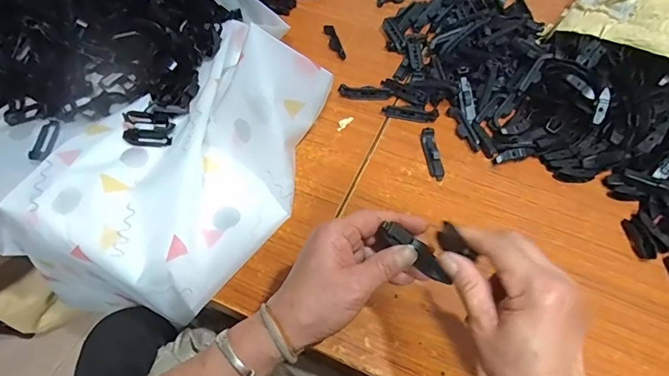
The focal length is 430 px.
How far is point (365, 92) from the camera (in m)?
0.601
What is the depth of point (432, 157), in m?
0.541
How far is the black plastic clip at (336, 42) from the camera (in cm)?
67.5
